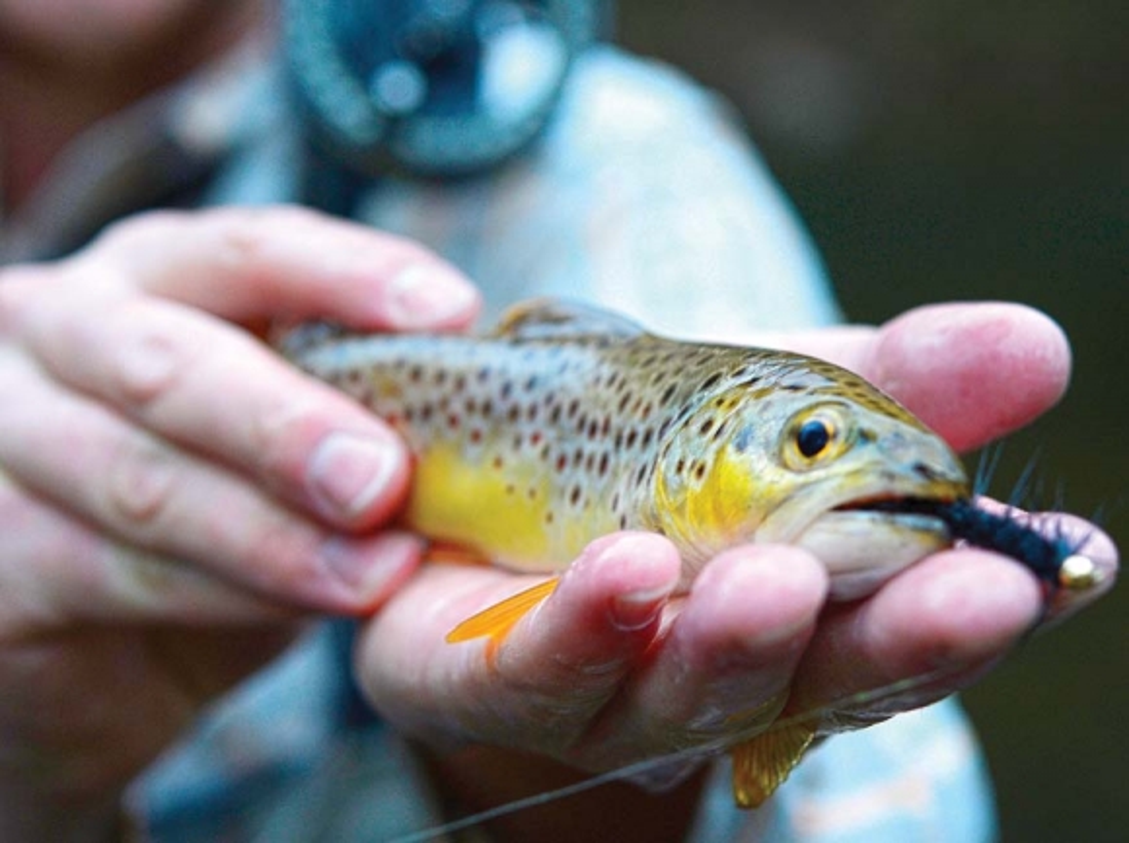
deeper of the black fly lure and the spot at (x=1034, y=378)	The spot at (x=1034, y=378)
depth offset the spot at (x=952, y=382) relative to the spot at (x=993, y=612)	8.3 cm
depth reading for the spot at (x=956, y=353)	41.5 cm
direct distance the spot at (x=956, y=353)–the black fly lure at (x=1013, y=542)	7.6 cm
point-to-point distance the spot at (x=1034, y=378)–the spot at (x=952, y=382)	1.8 cm
